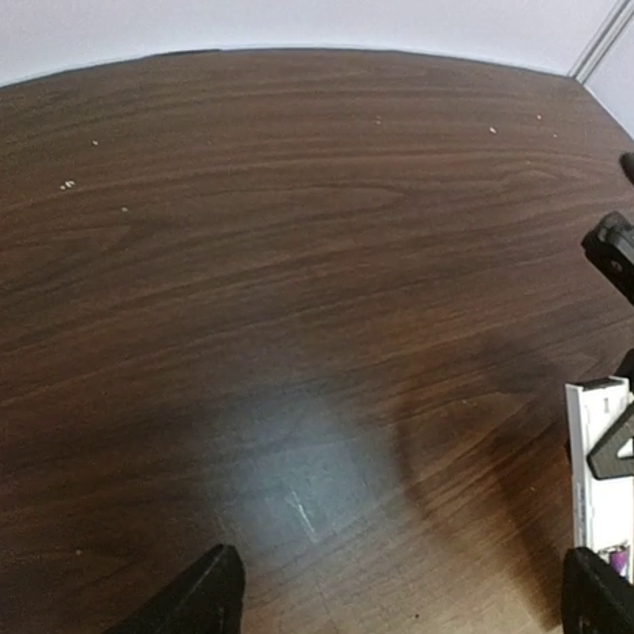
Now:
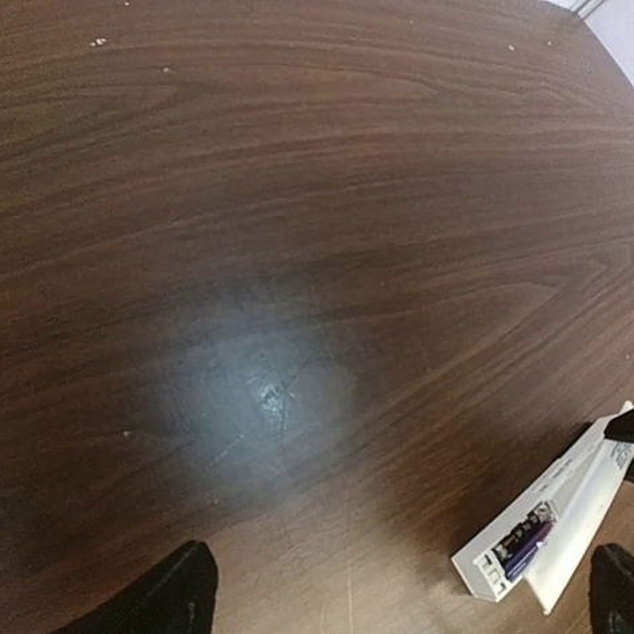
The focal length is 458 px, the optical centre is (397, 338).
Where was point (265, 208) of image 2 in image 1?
[207, 344]
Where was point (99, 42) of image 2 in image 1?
[68, 185]
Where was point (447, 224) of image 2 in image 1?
[400, 341]
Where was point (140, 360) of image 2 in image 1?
[90, 490]
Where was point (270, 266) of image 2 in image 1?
[209, 403]
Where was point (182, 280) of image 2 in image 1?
[128, 418]
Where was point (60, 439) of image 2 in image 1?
[25, 552]
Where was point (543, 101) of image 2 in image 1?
[527, 183]
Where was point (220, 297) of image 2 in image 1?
[161, 434]
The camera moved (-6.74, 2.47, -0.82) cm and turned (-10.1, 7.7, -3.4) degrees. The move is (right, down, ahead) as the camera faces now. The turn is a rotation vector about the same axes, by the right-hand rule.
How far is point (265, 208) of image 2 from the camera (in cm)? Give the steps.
In image 1: (207, 344)
Lens distortion: too large to triangulate
Estimated depth ≈ 23.3 cm
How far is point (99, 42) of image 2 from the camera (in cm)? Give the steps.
In image 1: (68, 185)
Lens distortion: too large to triangulate
Estimated depth ≈ 20.9 cm
